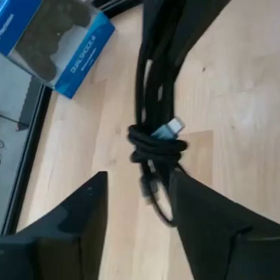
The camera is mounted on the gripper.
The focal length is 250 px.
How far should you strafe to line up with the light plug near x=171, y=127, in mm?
Right 19 millimetres
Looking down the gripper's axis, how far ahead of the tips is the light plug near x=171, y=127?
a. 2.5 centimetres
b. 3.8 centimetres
b
